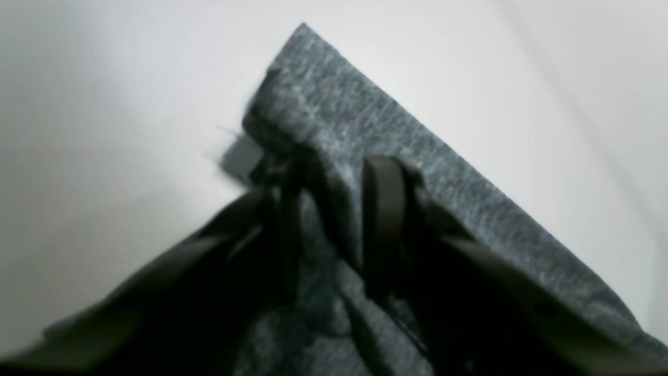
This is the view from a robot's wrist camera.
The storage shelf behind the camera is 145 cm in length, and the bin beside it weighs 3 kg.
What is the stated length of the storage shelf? 145 cm
Under 10 cm from the camera, the spot at <366, 114>? Nope.
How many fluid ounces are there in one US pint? 16 fluid ounces
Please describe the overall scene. A piece of dark grey, speckled fabric lies rumpled on a pale, plain surface. Several folds run through the material, and there are dark, blurry shapes near the bottom centre of the view.
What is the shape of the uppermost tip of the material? A pointed corner
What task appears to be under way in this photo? Possibly handling or folding fabric
Are the camera and point <569, 70> more than 50 cm apart? Nope.
